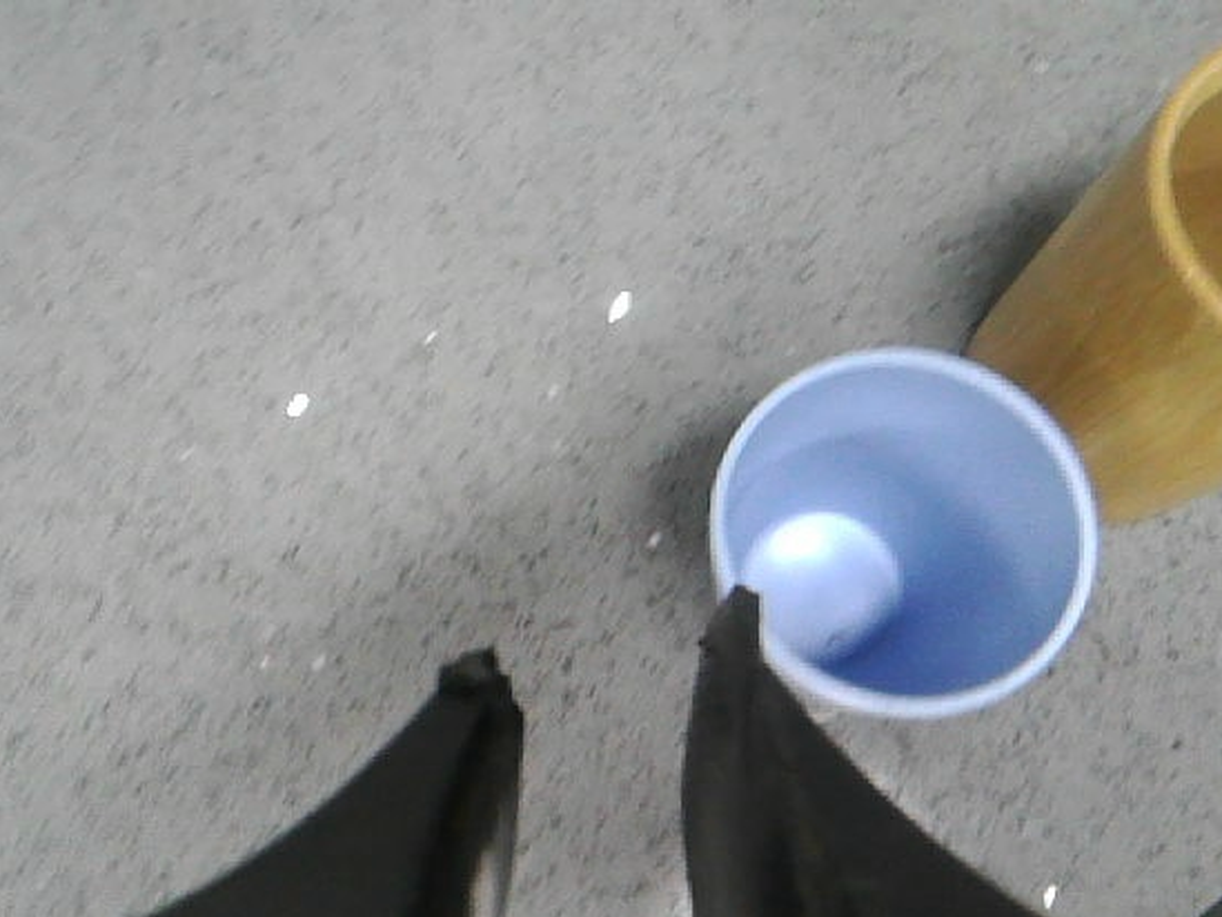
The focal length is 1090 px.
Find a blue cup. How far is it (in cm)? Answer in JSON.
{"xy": [904, 506], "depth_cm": 29.4}
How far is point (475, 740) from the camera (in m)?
0.100
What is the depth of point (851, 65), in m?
0.373
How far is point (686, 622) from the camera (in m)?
0.327
